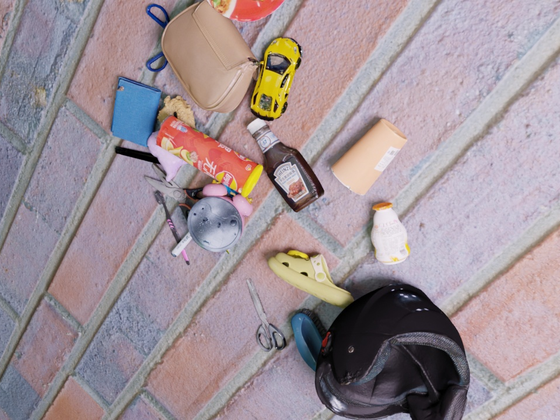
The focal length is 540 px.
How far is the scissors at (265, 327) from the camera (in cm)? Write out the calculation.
Edges: (246, 279), (285, 347)
True span across the line of sight: about 17.4 cm
Apparent span = sqrt((285 - 246)^2 + (347 - 279)^2) = 78 px
Depth = focal length * true span / apparent span = 540 * 17.4 / 78 = 120.5 cm
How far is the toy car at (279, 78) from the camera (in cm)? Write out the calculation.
Edges: (289, 37), (263, 120)
True span across the line of sight: about 16.1 cm
Apparent span = sqrt((289 - 263)^2 + (120 - 37)^2) = 87 px
Depth = focal length * true span / apparent span = 540 * 16.1 / 87 = 99.9 cm
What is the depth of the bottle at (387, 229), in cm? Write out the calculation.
Edges: (383, 202), (393, 264)
True span across the line of sight: about 11.4 cm
Apparent span = sqrt((393 - 383)^2 + (264 - 202)^2) = 63 px
Depth = focal length * true span / apparent span = 540 * 11.4 / 63 = 97.7 cm
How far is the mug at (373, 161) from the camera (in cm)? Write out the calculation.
Edges: (343, 185), (398, 129)
True span across the line of sight: about 13.9 cm
Apparent span = sqrt((398 - 343)^2 + (185 - 129)^2) = 78 px
Depth = focal length * true span / apparent span = 540 * 13.9 / 78 = 96.2 cm
